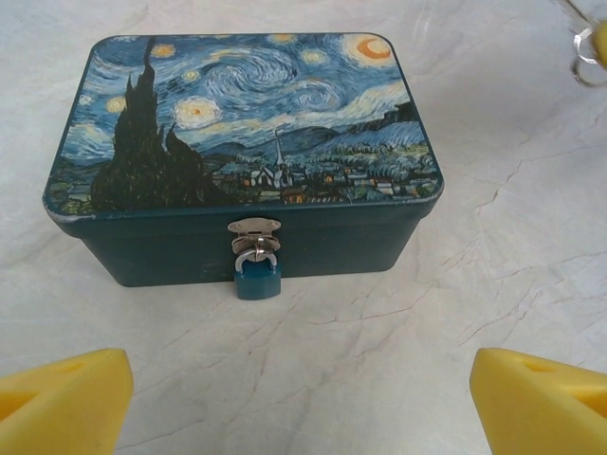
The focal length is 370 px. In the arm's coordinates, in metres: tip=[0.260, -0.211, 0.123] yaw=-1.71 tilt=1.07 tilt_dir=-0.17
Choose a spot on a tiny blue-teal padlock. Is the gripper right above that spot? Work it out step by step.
Tiny blue-teal padlock: at (257, 279)
Going straight down, the gripper lands at: (286, 426)
Error right in the picture ~ -0.017 m
Error up in the picture ~ 0.065 m
Picture right, in the arm's axes = (cos(yaw), sin(yaw)) = (cos(-1.71), sin(-1.71)) = (-0.139, -0.990)
Picture up, in the arm's axes = (-sin(yaw), cos(yaw)) = (0.990, -0.139)
Move = error right * picture right + error up * picture up = -0.017 * (-0.139, -0.990) + 0.065 * (0.990, -0.139) = (0.067, 0.008) m
Target = tip + move = (0.260, -0.211) + (0.067, 0.008) = (0.327, -0.203) m
Length of the move = sqrt(0.067**2 + 0.008**2) = 0.067 m
Lined up (within 0.02 m)? 0.067 >= 0.02, so no
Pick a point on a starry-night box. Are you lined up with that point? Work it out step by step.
Starry-night box: at (248, 124)
Going straight down, the gripper lands at: (286, 426)
Error right in the picture ~ -0.023 m
Error up in the picture ~ 0.120 m
Picture right, in the arm's axes = (cos(yaw), sin(yaw)) = (cos(-1.71), sin(-1.71)) = (-0.139, -0.990)
Picture up, in the arm's axes = (-sin(yaw), cos(yaw)) = (0.990, -0.139)
Move = error right * picture right + error up * picture up = -0.023 * (-0.139, -0.990) + 0.120 * (0.990, -0.139) = (0.122, 0.006) m
Target = tip + move = (0.260, -0.211) + (0.122, 0.006) = (0.382, -0.205) m
Length of the move = sqrt(0.122**2 + 0.006**2) = 0.122 m
Lined up (within 0.02 m)? 0.122 >= 0.02, so no
